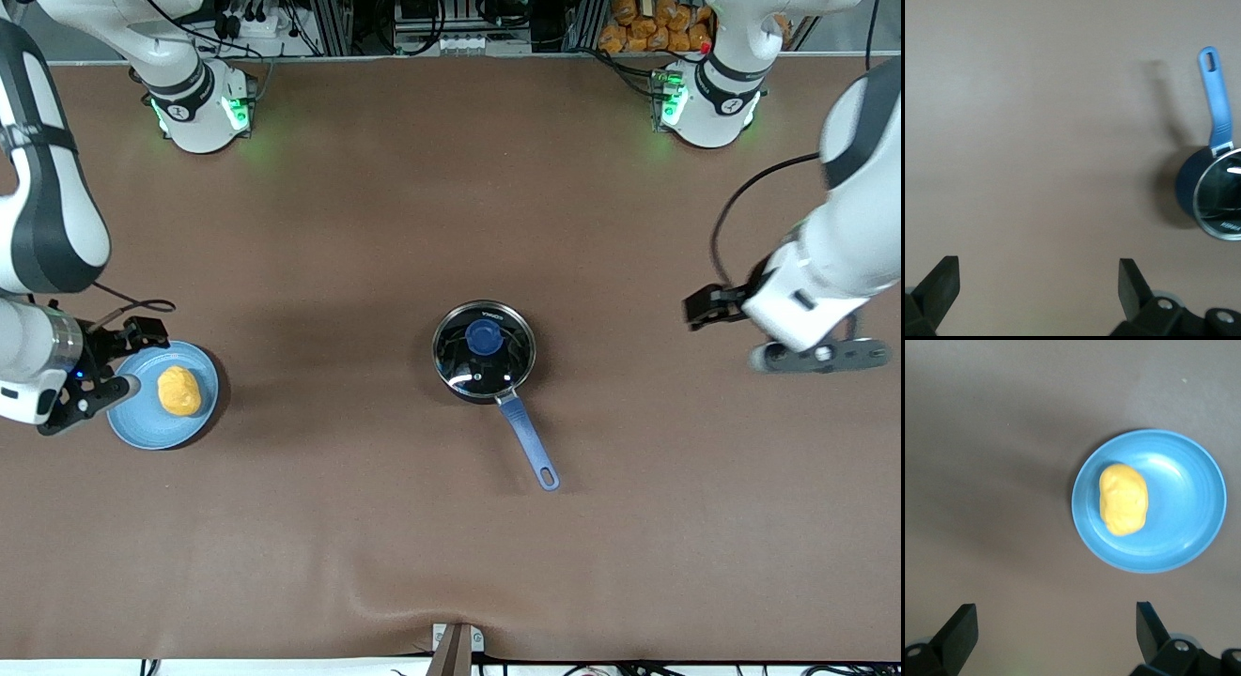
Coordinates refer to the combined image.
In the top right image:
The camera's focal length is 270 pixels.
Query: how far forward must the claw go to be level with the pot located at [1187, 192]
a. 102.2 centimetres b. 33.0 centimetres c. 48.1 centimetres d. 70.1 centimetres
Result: b. 33.0 centimetres
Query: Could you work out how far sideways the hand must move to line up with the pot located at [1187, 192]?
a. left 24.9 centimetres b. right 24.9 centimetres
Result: b. right 24.9 centimetres
